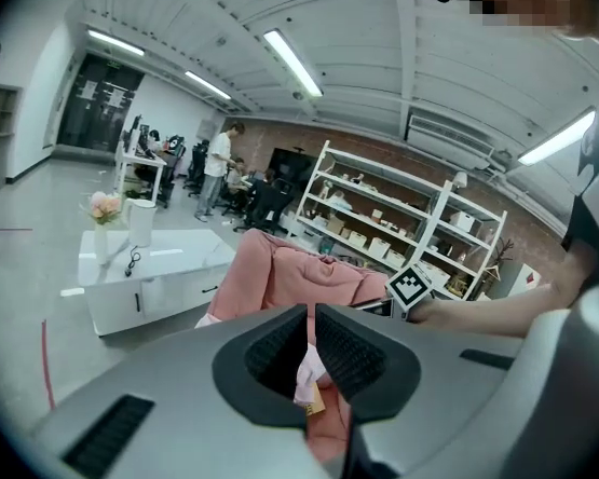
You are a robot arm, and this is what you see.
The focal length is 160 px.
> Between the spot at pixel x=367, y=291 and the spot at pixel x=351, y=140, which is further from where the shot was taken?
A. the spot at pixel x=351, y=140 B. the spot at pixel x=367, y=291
A.
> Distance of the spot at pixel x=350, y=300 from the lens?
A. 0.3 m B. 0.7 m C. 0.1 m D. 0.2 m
B.
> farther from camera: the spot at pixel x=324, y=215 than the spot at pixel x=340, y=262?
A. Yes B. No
A.
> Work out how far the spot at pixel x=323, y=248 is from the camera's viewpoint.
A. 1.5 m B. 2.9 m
B.
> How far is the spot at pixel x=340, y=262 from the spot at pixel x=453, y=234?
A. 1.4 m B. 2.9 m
B.
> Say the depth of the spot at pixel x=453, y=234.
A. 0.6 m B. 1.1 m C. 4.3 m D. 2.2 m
D.
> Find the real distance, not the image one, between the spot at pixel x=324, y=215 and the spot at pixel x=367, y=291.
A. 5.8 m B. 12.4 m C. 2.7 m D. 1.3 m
C.
